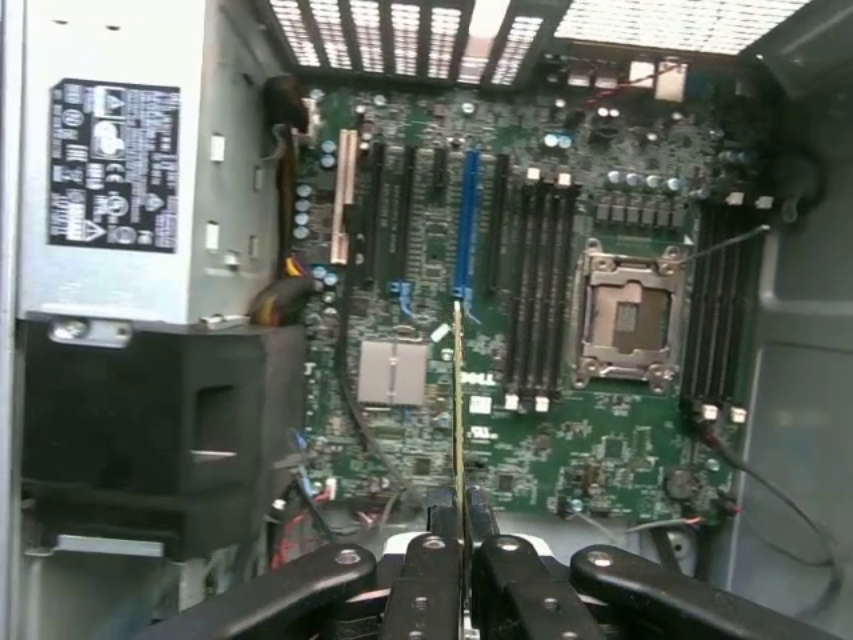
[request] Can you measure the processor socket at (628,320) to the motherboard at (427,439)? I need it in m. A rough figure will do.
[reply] Approx. 0.16m.
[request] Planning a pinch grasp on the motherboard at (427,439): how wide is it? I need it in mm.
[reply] Approx. 295mm.
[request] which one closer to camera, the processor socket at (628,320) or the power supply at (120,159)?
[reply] The power supply.
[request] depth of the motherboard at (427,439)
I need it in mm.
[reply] Approx. 364mm.
